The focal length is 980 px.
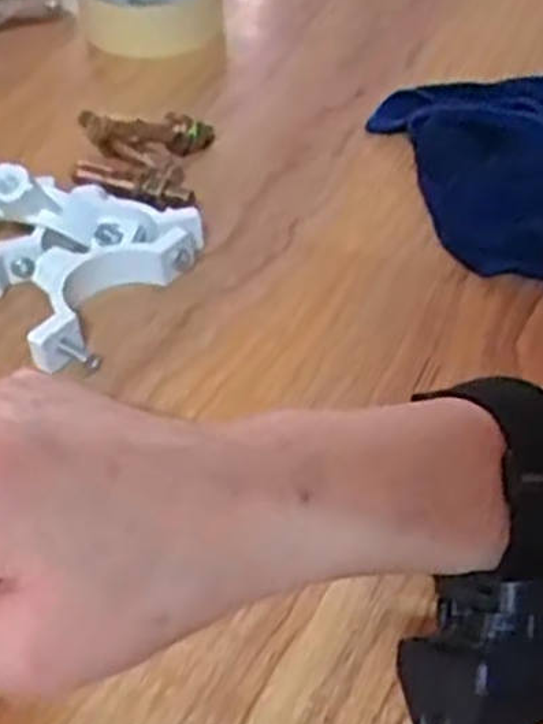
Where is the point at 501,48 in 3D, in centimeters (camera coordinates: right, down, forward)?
(16.0, -21.8, 68.2)

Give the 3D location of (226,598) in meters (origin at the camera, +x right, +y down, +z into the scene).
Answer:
(-0.010, 0.053, 0.218)

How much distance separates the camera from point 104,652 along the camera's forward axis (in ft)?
0.670

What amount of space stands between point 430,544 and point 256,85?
0.392m

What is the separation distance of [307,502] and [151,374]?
7.35 inches

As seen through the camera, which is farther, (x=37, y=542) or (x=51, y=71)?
(x=51, y=71)

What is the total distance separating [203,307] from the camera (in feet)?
1.421

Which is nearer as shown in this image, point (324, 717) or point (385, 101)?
point (324, 717)

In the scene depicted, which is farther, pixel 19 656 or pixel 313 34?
pixel 313 34

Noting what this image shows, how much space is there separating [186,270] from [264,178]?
8.6cm

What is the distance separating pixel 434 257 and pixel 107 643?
29.3 cm

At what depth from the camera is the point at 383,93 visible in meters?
0.568

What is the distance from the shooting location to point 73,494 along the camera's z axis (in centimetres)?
20.3

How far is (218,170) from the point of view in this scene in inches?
20.09

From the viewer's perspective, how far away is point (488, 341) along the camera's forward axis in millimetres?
409

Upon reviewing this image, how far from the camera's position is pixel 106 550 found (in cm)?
20.2

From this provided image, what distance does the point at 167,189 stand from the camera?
1.553 feet

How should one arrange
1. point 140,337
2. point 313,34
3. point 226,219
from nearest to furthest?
point 140,337
point 226,219
point 313,34

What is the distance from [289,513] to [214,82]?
0.410 metres

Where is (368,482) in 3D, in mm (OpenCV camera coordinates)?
(24, 29, 236)

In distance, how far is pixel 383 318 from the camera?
1.391 ft

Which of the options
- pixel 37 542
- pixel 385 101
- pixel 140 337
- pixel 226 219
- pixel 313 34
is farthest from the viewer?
pixel 313 34

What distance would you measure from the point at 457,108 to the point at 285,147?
9.3 cm
